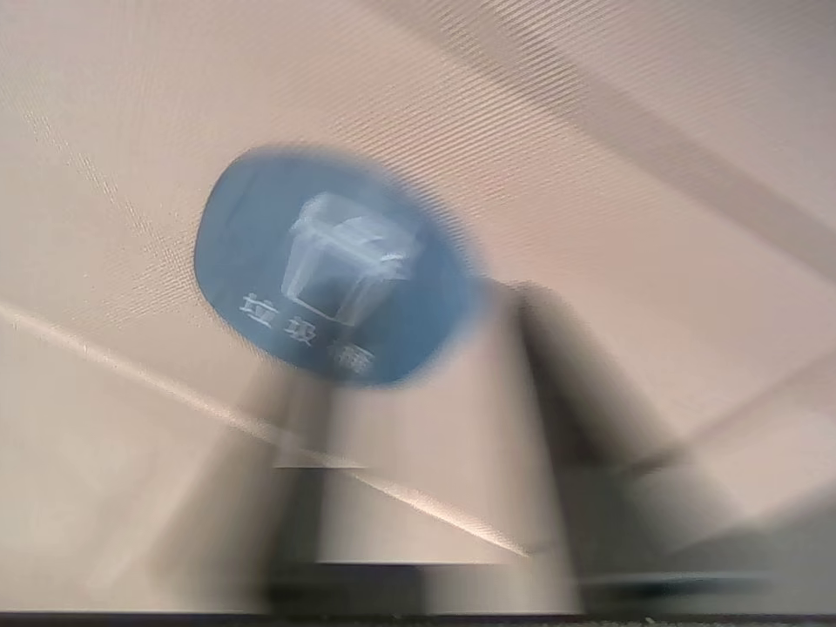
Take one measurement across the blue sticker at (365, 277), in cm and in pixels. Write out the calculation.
Actual size ≈ 10.3 cm
Endpoints: (203, 215), (467, 317)
Apparent size = √((467 − 203)² + (317 − 215)²) = 283 px
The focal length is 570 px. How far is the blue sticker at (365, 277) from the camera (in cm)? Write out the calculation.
Distance from the camera = focal length × actual size ÷ apparent size = 570 × 10.3 ÷ 283 = 20.7 cm
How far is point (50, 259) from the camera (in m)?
0.233
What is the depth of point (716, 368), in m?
0.203
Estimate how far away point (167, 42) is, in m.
0.164
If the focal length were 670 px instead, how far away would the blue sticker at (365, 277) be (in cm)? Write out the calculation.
Distance from the camera = focal length × actual size ÷ apparent size = 670 × 10.3 ÷ 283 = 24.4 cm
